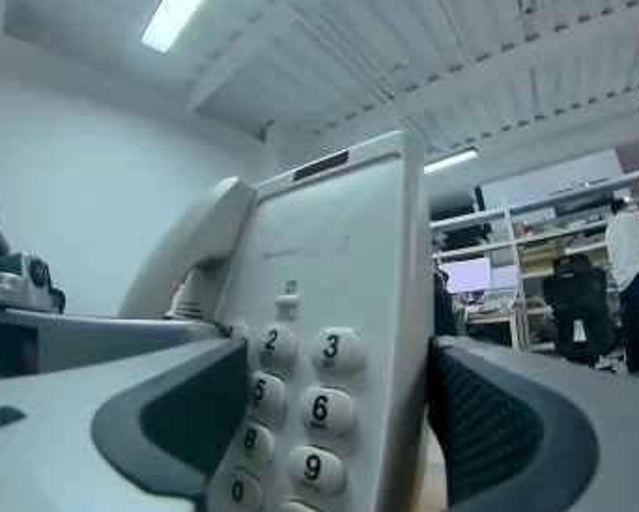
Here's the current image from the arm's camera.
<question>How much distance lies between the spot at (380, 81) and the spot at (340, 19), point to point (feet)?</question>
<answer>2.6 ft</answer>
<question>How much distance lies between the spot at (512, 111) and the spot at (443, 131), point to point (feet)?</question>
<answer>2.9 ft</answer>
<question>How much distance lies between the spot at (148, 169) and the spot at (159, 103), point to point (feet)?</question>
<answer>2.0 ft</answer>
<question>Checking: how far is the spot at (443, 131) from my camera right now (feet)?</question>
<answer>10.0 ft</answer>
